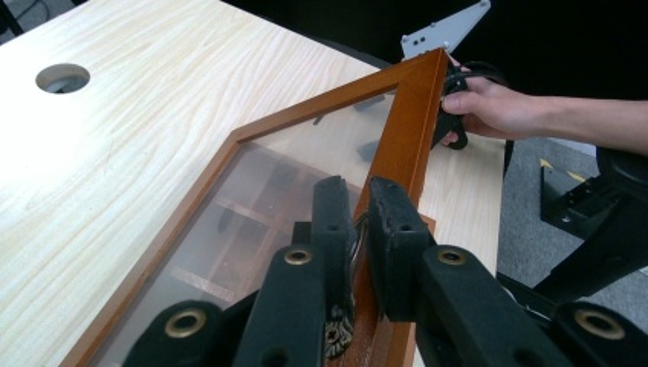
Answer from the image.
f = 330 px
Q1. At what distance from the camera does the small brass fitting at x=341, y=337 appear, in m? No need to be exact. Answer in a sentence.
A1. From where the picture was taken, the small brass fitting at x=341, y=337 is about 0.08 m away.

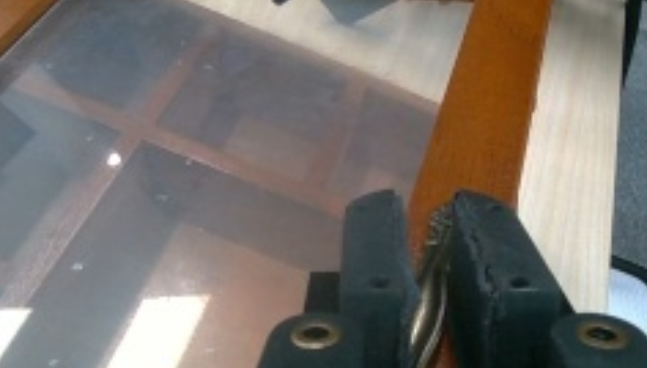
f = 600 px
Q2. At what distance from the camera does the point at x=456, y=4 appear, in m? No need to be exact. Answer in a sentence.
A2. From where the picture was taken, the point at x=456, y=4 is about 0.21 m away.

